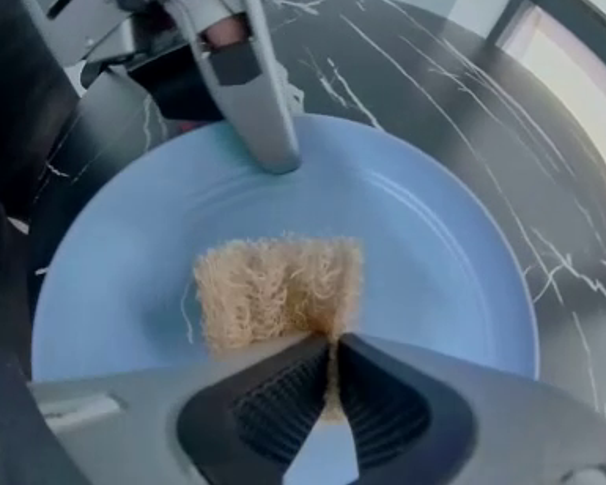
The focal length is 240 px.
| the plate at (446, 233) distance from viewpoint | 12.9 cm |
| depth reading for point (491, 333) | 11.1 cm |
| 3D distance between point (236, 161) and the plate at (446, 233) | 13.4 cm |
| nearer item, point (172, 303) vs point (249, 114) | point (249, 114) |
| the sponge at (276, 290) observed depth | 11.6 cm |
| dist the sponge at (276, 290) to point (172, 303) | 5.7 cm |
